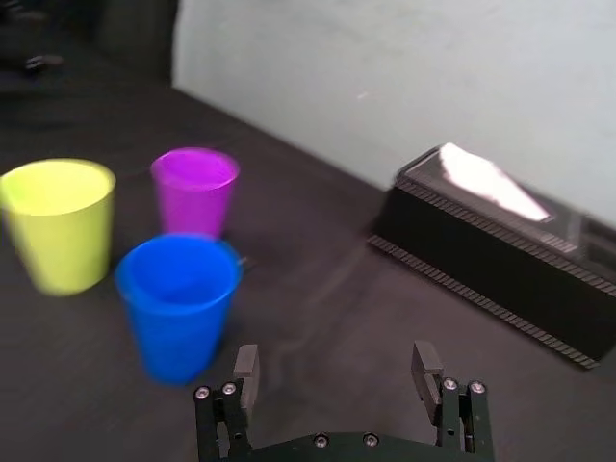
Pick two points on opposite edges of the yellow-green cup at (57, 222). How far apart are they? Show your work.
Real size: about 9.9 cm
Edge pixels: (57, 159), (57, 295)
Size in pixels = 295 - 159 = 136 px
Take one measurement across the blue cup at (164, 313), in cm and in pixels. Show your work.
Real size: about 9.1 cm
Edge pixels: (146, 369), (191, 235)
Size in pixels = sqrt((191 - 146)^2 + (369 - 235)^2) = 141 px
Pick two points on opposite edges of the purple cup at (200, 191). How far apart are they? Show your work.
Real size: about 5.9 cm
Edge pixels: (156, 187), (230, 195)
Size in pixels = sqrt((230 - 156)^2 + (195 - 187)^2) = 74 px
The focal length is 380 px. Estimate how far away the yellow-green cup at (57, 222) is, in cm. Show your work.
Depth = focal length * real size / size in pixels = 380 * 9.9 / 136 = 27.7 cm
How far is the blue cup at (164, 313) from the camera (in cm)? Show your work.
Depth = focal length * real size / size in pixels = 380 * 9.1 / 141 = 24.5 cm
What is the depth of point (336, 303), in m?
0.34
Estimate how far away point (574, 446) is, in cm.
28.2
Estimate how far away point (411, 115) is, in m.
0.74
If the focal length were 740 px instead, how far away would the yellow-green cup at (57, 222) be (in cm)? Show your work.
Depth = focal length * real size / size in pixels = 740 * 9.9 / 136 = 53.9 cm
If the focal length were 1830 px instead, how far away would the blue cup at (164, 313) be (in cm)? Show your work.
Depth = focal length * real size / size in pixels = 1830 * 9.1 / 141 = 118.1 cm
